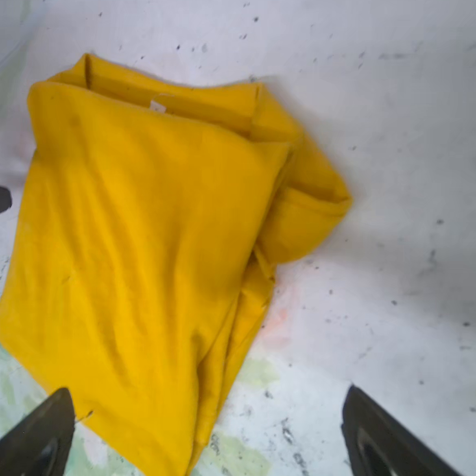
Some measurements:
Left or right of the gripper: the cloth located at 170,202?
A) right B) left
B
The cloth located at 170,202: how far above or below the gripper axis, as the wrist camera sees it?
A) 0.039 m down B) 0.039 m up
B
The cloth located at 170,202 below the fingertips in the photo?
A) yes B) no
B
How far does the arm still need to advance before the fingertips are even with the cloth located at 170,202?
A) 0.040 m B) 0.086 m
B
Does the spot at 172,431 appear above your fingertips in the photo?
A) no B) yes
A
